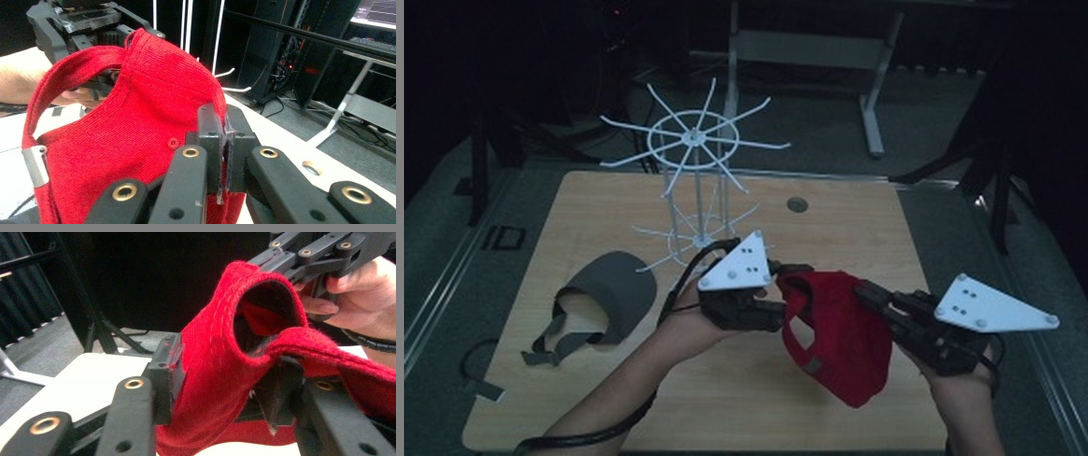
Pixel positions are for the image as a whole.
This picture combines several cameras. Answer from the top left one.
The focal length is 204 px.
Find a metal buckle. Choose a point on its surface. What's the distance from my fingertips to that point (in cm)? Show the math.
Where the fingertips would meet: pixel (213, 123), depth ≈ 11.2 cm
Metal buckle: pixel (34, 165), depth ≈ 9.3 cm
Forward = object depth - fingertip depth = 9.3 - 11.2 = -1.9 cm
Right of the fingertips ≈ -8.4 cm
Down from the fingertips ≈ 1.8 cm
Distance = √(forward² + right² + down²) = √((-1.9)² + (-8.4)² + 1.8²) = 8.8 cm
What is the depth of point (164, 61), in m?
0.109
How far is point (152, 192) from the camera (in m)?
0.068
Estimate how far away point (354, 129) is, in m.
1.801
